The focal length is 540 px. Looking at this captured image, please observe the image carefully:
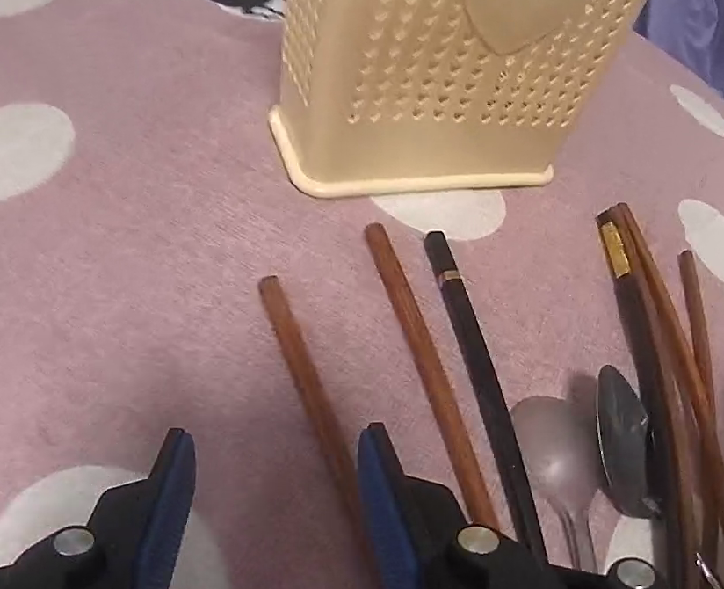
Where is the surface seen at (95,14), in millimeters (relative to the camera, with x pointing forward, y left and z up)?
(275, 160, 179)

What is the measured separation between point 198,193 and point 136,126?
0.053 m

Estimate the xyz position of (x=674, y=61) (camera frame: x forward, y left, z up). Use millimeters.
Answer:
(450, -331, 234)

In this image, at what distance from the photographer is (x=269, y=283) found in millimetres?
174

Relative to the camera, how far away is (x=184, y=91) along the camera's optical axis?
23.7cm

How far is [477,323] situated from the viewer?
0.603ft

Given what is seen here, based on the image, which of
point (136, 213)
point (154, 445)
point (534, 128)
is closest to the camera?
point (154, 445)

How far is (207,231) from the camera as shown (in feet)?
0.617

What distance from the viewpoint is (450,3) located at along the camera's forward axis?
0.499 feet

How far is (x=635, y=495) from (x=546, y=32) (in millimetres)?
162

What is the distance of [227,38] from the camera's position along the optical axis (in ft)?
0.905

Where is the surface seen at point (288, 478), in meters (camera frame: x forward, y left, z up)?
(0.142, 0.019, -0.051)

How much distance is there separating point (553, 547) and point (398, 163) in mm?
151

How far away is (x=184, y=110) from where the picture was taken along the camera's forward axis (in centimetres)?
22.8

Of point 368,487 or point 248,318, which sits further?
point 248,318

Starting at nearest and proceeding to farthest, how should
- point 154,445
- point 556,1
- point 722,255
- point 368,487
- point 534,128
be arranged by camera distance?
point 368,487 → point 154,445 → point 556,1 → point 534,128 → point 722,255

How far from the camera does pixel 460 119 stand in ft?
0.661

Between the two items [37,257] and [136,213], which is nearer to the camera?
[37,257]

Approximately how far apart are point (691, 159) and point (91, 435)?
38.6 centimetres

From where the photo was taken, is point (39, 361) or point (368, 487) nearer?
point (368, 487)

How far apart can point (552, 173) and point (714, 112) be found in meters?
0.299

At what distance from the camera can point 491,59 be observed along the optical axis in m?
0.178

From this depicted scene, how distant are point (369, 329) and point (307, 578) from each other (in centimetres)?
8.2
